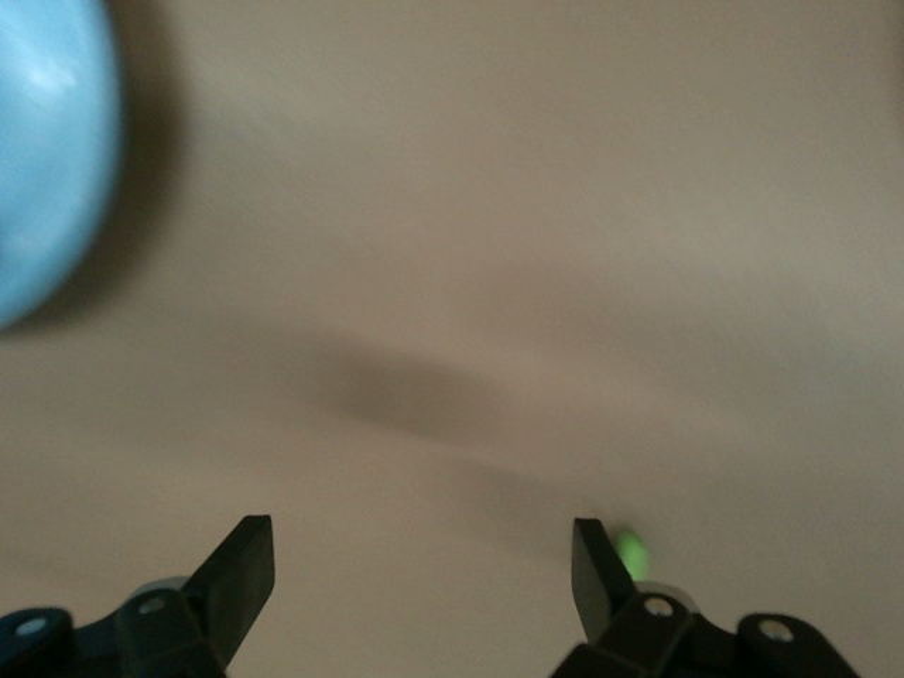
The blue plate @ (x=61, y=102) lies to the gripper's left.
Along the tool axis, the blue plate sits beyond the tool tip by 6 cm.
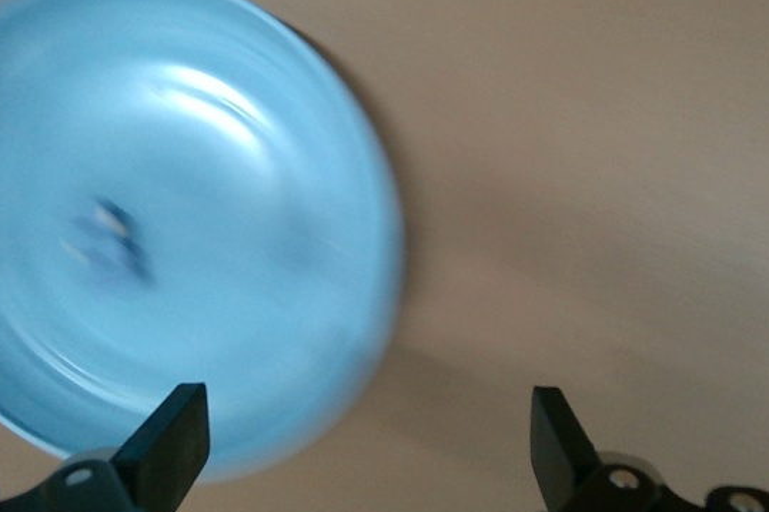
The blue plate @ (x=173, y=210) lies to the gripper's left.
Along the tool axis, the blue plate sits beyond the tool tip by 7 cm.
